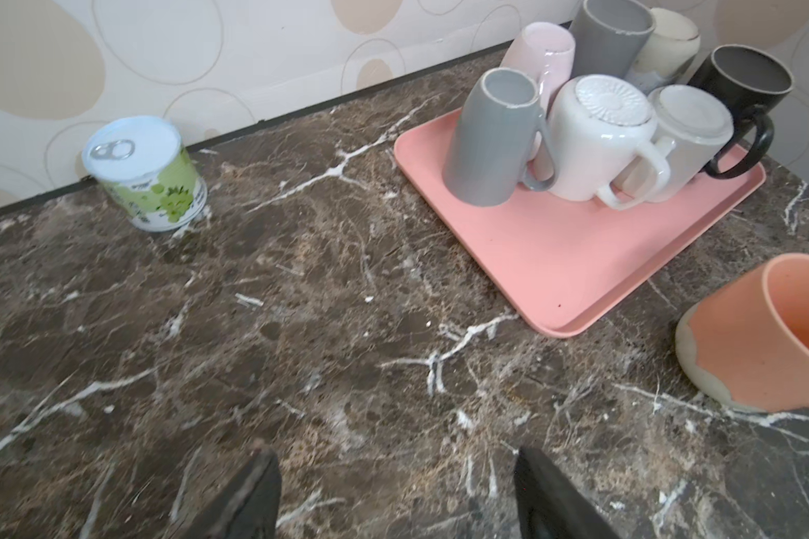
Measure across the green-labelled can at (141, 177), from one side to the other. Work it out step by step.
Physical size ≈ 7.2 cm
Opposite edges: (114, 200), (182, 144)
Size in the image = √((182 − 114)² + (200 − 144)²) = 88 px
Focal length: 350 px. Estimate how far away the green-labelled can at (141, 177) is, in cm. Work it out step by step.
Distance from the camera = focal length × physical size ÷ size in the image = 350 × 7.2 ÷ 88 = 28.6 cm
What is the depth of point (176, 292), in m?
0.303
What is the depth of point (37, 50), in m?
0.296
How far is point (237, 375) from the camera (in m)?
0.273
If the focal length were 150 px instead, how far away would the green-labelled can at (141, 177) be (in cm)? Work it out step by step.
Distance from the camera = focal length × physical size ÷ size in the image = 150 × 7.2 ÷ 88 = 12.3 cm
